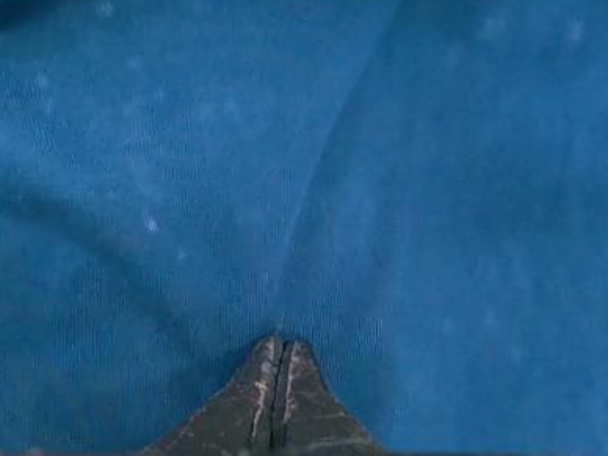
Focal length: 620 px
Which is the more distant of the point at x=170, y=165 and the point at x=469, y=163?

point at x=469, y=163

Estimate how far from the lens the point at x=293, y=163 is. Answer in meters. Leave out the unit.

0.143

what is distance of the point at x=414, y=403 to the camera
Answer in meters. Leave out the unit.

0.150

How far is the point at x=126, y=445 away from the point at x=469, y=163 (meters)? Leave out the unit.

0.107

